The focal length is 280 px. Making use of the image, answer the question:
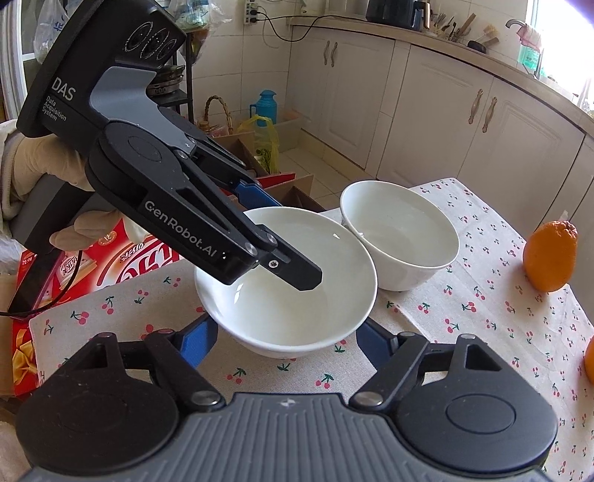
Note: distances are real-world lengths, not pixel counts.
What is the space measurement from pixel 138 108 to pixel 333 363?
8.04 inches

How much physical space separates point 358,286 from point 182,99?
1.258 m

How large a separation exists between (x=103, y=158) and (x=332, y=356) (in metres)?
0.178

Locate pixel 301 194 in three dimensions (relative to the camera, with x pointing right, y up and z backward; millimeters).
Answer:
(35, 159, -715)

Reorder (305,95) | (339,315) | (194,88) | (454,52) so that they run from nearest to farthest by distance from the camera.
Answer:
(339,315)
(454,52)
(194,88)
(305,95)

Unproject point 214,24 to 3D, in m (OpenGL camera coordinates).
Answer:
(-0.293, 0.913, -0.780)

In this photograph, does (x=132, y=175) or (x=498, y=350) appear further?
(x=498, y=350)

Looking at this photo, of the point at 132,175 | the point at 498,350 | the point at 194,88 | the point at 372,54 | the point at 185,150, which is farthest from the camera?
the point at 194,88

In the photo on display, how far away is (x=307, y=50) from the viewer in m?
1.272

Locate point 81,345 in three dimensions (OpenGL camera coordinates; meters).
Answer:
(-0.157, -0.069, -0.159)

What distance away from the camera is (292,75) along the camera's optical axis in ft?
4.842

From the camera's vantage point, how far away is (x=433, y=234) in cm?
23.0

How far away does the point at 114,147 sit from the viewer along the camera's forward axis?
0.081 metres

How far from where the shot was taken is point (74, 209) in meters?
0.130

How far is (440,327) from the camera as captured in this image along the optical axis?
0.675 feet

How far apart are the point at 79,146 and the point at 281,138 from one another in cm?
157.8

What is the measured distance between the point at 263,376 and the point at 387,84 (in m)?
1.240

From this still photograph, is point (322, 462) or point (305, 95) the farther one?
point (305, 95)

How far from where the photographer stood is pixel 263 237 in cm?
12.8

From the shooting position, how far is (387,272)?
0.627 feet

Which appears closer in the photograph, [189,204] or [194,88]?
[189,204]

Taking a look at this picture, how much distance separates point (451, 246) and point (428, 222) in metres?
0.039

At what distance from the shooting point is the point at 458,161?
0.860m
